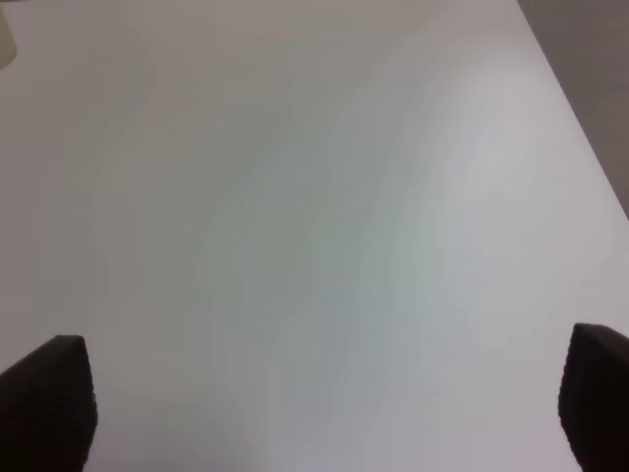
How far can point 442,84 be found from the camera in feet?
1.622

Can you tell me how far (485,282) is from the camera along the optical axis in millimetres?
371

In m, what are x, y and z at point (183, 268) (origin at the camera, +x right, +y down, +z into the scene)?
(-0.082, 0.019, 0.377)

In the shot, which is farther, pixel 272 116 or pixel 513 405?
pixel 272 116

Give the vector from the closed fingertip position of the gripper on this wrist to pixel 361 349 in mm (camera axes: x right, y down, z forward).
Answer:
(24, 33, 222)

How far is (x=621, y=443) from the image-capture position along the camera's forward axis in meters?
0.104

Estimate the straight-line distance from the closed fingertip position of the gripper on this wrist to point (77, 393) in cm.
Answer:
4.9

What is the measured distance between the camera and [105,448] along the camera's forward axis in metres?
0.307

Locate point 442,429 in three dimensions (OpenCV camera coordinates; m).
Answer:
(0.068, 0.099, 0.313)

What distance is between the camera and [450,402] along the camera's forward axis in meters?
0.322

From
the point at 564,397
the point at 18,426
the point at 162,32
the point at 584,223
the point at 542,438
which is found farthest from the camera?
the point at 162,32

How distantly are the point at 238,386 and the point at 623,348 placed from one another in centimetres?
24.9

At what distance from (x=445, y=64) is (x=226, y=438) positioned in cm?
36.0

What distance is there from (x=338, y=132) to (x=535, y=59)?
0.194m

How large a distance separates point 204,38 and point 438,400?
1.234 feet

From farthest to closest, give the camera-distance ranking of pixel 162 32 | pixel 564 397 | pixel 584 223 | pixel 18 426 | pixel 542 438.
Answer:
pixel 162 32 → pixel 584 223 → pixel 542 438 → pixel 564 397 → pixel 18 426

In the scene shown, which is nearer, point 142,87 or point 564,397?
point 564,397

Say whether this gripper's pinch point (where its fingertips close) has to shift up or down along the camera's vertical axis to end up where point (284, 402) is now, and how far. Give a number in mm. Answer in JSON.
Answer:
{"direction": "down", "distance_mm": 58}

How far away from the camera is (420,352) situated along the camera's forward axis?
1.118ft

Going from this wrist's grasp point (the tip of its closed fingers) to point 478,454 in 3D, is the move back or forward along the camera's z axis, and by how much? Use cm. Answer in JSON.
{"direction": "forward", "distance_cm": 18.5}

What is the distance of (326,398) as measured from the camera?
323 millimetres

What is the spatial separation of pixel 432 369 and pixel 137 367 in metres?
0.166

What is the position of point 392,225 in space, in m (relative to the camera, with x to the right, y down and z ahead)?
(0.054, -0.010, 0.400)

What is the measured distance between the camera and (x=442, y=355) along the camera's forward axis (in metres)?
0.339

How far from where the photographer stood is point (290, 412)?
319 mm

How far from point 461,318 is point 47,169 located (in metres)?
0.305

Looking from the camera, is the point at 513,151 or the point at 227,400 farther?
the point at 513,151
